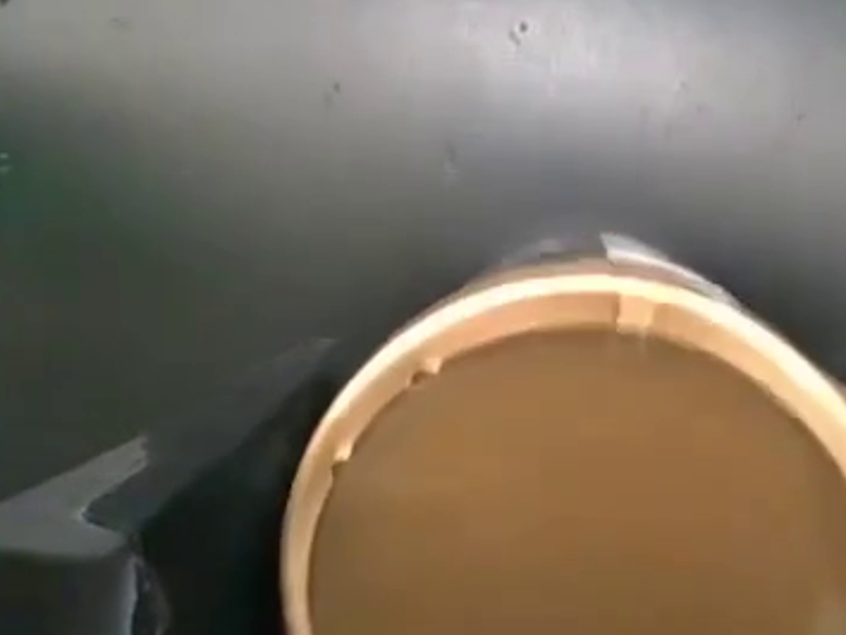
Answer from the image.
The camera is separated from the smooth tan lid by 3 inches.
